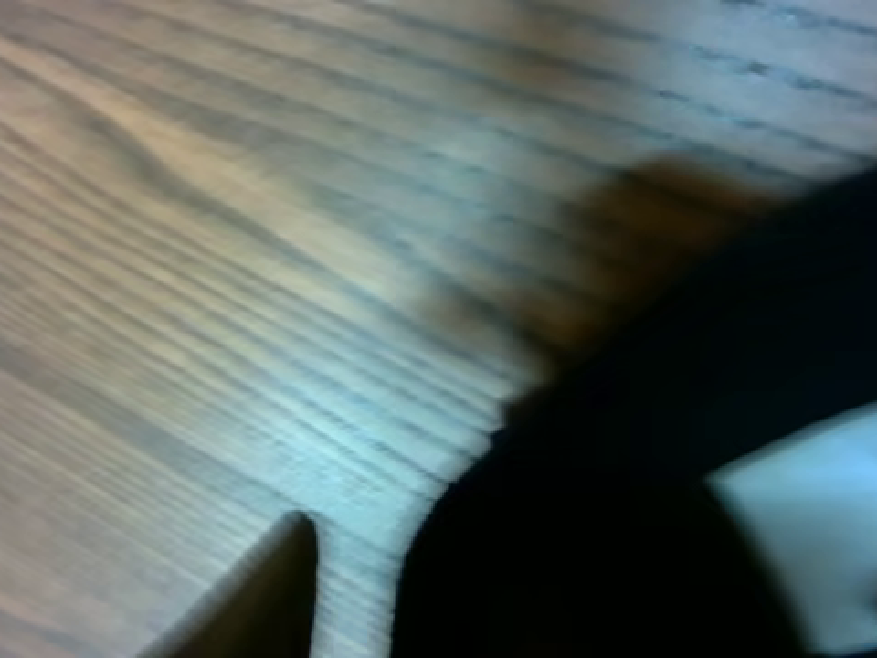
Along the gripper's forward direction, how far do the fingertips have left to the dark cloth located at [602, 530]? 0.9 inches
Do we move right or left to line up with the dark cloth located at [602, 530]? right
